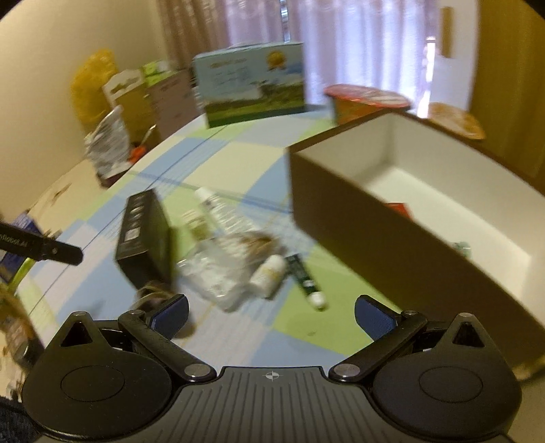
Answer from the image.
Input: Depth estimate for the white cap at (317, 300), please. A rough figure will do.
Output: About 0.26 m
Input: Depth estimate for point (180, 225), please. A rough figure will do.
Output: About 0.38 m
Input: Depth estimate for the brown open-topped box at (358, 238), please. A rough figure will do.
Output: About 0.25 m
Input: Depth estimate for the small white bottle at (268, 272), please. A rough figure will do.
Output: About 0.28 m
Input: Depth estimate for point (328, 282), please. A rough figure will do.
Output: About 0.29 m
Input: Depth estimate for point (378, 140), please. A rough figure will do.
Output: About 0.38 m
